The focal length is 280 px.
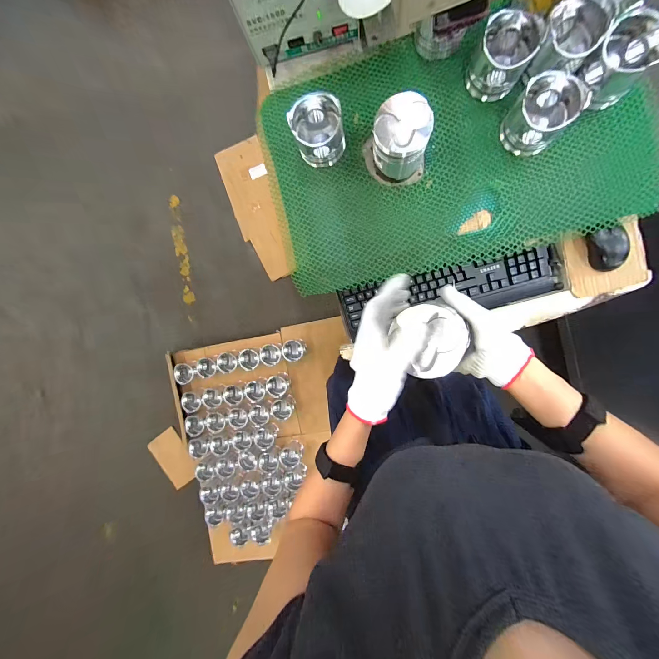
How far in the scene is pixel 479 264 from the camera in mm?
610

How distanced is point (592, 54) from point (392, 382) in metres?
0.620

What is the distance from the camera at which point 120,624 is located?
4.138 feet

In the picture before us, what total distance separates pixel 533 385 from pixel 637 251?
1.574ft

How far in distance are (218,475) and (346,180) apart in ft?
4.300

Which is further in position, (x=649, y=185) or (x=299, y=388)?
(x=299, y=388)

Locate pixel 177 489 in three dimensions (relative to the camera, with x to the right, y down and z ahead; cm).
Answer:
(-81.6, 85.6, 151.5)

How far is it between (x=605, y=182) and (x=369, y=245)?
0.432 m

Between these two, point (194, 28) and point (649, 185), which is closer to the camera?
point (649, 185)

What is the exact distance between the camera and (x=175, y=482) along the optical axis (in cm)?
151.3

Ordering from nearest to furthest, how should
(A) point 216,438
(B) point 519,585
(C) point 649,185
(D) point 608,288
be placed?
(B) point 519,585
(C) point 649,185
(D) point 608,288
(A) point 216,438

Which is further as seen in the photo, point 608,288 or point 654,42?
point 608,288

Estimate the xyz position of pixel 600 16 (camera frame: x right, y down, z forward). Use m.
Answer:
(0.420, -0.486, 0.440)

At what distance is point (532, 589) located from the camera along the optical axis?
16.9 cm

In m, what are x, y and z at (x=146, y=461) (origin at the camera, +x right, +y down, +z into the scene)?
(-0.959, 0.692, 1.480)

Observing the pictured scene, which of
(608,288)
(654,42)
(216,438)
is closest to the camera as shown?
(654,42)

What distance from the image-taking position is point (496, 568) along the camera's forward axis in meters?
0.179

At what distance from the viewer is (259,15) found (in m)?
0.496

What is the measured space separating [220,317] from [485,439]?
1368mm

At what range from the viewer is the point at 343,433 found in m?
0.354

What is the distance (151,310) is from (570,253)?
1.761 meters

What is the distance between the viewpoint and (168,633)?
4.190 feet

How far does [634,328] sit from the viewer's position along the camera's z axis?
76.1 cm
